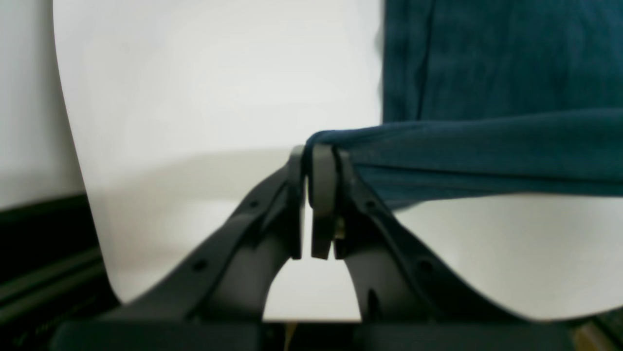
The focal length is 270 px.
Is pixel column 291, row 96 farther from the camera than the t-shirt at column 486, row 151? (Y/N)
Y.
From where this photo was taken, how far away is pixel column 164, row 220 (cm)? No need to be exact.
26cm.
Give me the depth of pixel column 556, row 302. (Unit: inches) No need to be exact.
7in.
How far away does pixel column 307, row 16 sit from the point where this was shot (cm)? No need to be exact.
19cm.
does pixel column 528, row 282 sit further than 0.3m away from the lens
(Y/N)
N.
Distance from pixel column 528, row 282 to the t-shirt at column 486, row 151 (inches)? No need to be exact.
4in.
